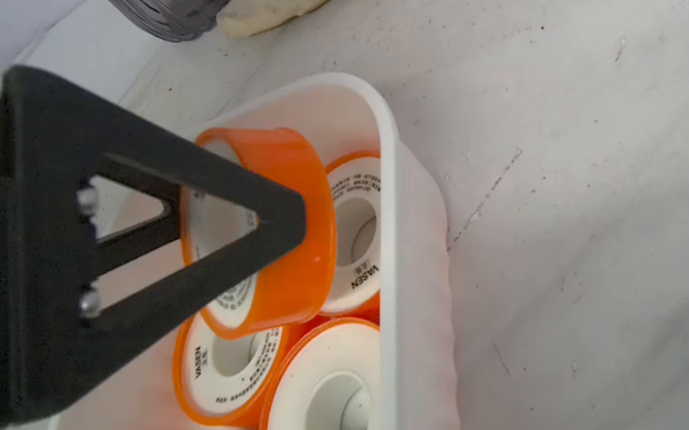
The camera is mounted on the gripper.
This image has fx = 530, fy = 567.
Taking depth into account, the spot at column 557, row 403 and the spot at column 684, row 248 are 7.1 cm apart.
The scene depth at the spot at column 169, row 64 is 47.0 cm.
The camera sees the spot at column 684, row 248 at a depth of 16.9 cm.
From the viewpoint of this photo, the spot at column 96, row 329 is 13.7 cm away.
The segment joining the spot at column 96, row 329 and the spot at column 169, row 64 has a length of 36.9 cm.
